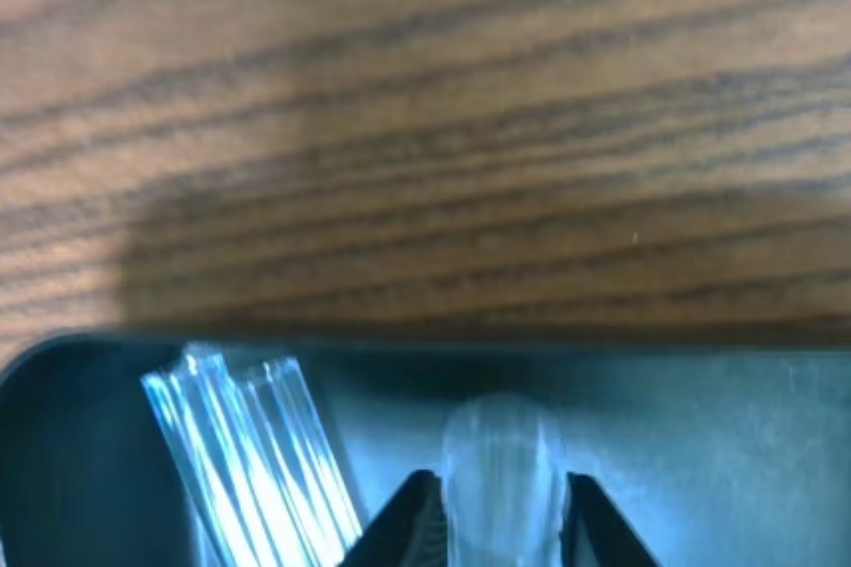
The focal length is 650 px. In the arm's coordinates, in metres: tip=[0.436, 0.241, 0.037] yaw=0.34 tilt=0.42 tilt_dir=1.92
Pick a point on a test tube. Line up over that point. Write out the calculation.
Test tube: at (504, 450)
Going straight down, the gripper lands at: (523, 400)
Error right in the image: about -0.005 m
Error up in the image: about -0.010 m
Image right, in the arm's axes = (cos(yaw), sin(yaw)) = (cos(0.34), sin(0.34)) = (0.943, 0.333)
Image up, in the arm's axes = (-sin(yaw), cos(yaw)) = (-0.333, 0.943)
Move = error right * image right + error up * image up = -0.005 * (0.943, 0.333) + (-0.010) * (-0.333, 0.943) = (-0.001, -0.011) m
Target = tip + move = (0.436, 0.241) + (-0.001, -0.011) = (0.435, 0.230) m
Distance to move = sqrt((-0.001)^2 + (-0.011)^2) = 0.011 m
Lined up already (within 0.02 m)? 0.011 < 0.02, so yes
